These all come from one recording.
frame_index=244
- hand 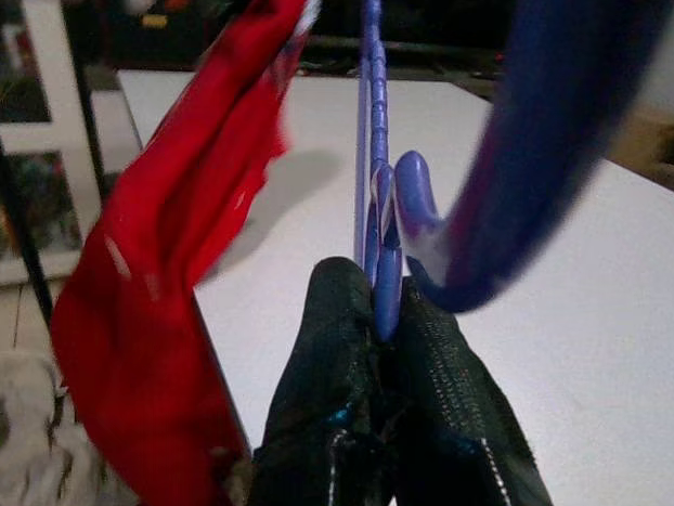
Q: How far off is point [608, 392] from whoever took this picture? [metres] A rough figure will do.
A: 0.28 m
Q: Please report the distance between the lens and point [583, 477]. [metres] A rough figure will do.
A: 0.23 m
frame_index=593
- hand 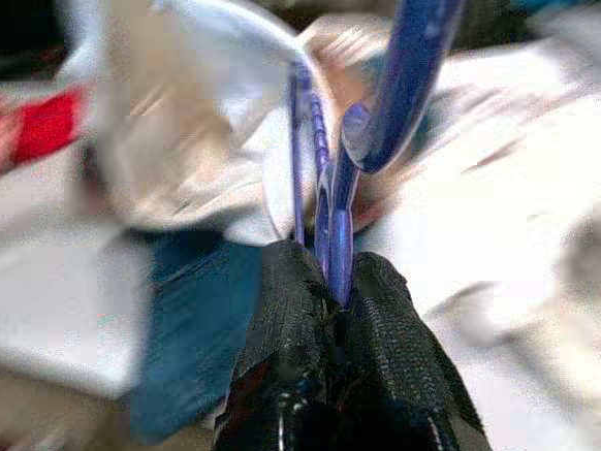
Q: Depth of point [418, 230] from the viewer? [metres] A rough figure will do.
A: 0.27 m
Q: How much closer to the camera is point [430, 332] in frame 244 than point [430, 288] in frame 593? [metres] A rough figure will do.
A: 0.17 m
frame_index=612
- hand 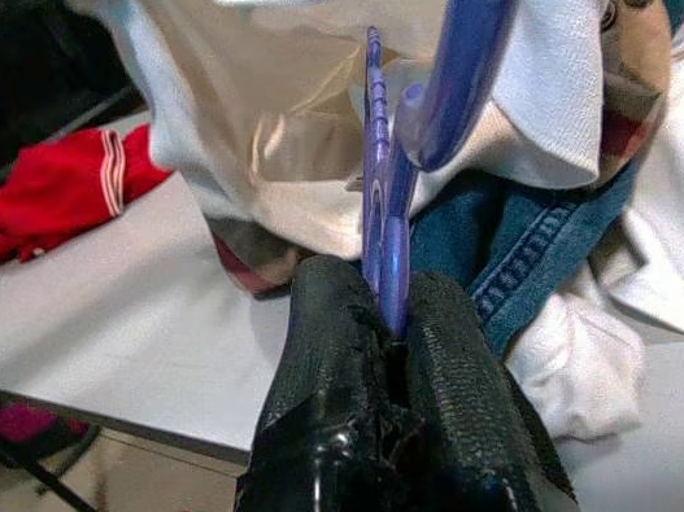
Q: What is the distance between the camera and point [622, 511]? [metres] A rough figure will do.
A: 0.15 m
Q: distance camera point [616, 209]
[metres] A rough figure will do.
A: 0.19 m
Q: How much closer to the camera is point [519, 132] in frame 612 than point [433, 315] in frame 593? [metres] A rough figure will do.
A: 0.06 m
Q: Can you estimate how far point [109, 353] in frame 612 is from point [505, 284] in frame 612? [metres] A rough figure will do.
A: 0.27 m
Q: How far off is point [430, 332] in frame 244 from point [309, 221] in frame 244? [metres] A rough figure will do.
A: 0.35 m
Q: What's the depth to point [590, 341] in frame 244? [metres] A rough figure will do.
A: 0.32 m
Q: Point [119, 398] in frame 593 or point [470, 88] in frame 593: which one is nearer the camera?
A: point [119, 398] in frame 593
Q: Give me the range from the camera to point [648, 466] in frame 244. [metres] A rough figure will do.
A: 0.24 m
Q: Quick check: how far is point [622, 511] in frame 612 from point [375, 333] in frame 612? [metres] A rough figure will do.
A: 0.12 m
